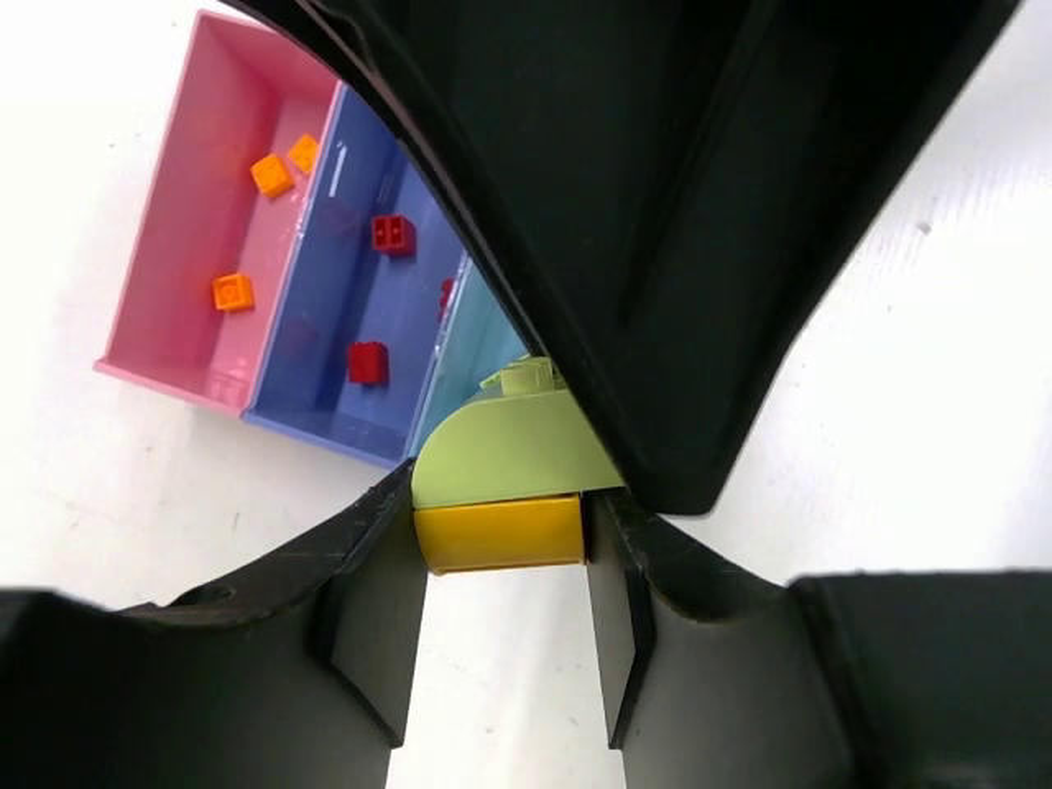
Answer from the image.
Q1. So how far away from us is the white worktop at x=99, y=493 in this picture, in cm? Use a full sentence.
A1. In this image, the depth of the white worktop at x=99, y=493 is roughly 36.3 cm.

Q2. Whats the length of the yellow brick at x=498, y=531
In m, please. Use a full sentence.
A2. Judging from the image, the yellow brick at x=498, y=531 is about 0.031 m long.

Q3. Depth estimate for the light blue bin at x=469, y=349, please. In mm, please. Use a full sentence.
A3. The estimated depth of the light blue bin at x=469, y=349 from the camera is 308 mm.

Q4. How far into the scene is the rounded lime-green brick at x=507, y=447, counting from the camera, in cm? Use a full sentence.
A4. The camera sees the rounded lime-green brick at x=507, y=447 at a depth of 11.6 cm.

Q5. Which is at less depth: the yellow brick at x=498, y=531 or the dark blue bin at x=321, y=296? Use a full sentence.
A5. The yellow brick at x=498, y=531 and the dark blue bin at x=321, y=296 differ in depth, and the closer of them is the yellow brick.

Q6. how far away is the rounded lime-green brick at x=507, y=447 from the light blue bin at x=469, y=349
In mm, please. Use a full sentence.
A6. Going straight from the light blue bin at x=469, y=349 to the rounded lime-green brick at x=507, y=447 covers 197 mm.

